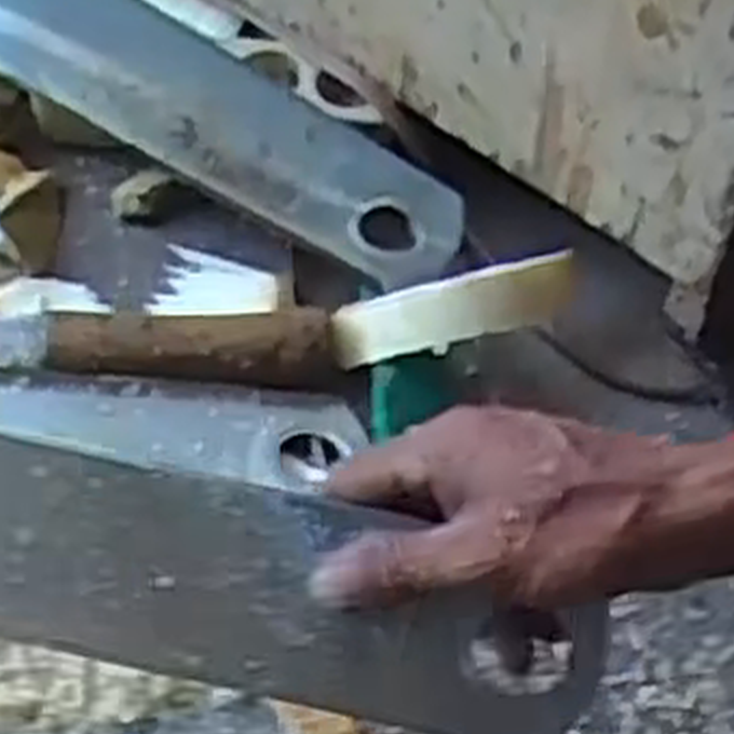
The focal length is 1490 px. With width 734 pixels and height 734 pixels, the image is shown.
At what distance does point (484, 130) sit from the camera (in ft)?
2.558

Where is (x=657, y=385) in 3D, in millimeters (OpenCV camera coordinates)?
(146, 11, 777)

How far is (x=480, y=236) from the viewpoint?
799mm

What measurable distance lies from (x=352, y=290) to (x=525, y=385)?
0.338 ft

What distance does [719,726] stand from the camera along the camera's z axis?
2.145 feet

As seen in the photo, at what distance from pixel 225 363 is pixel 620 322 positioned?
20.2 centimetres

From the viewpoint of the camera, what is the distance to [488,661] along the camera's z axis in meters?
0.520

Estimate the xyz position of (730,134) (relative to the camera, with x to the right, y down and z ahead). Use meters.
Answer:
(0.155, -0.097, 0.673)

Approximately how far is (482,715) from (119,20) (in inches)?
17.58

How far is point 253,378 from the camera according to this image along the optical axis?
734 millimetres

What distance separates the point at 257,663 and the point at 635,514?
14.5cm

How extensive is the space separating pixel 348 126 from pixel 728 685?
34.9 cm

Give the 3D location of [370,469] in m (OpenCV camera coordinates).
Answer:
(0.001, 0.036, 0.525)

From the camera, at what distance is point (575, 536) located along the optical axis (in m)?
0.483

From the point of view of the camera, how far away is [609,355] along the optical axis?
0.787m

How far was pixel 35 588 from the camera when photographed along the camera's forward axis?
1.734 feet

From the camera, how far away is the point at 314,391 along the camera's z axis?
73.8 cm

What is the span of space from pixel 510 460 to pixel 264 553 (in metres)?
0.094
